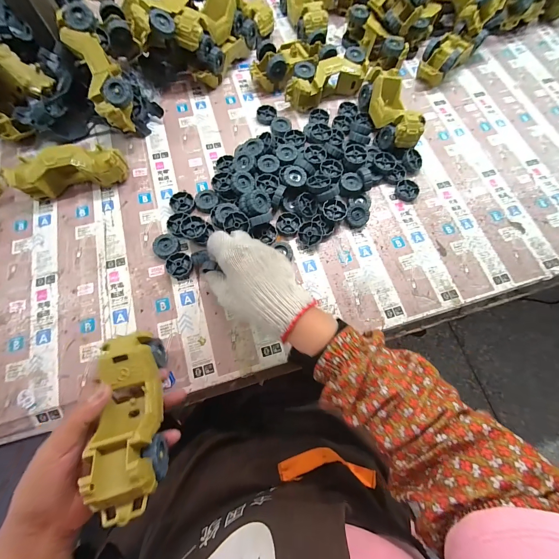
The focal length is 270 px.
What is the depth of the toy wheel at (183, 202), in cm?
44.8
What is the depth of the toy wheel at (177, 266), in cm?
41.1
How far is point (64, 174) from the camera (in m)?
0.408
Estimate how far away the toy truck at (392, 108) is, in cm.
49.6
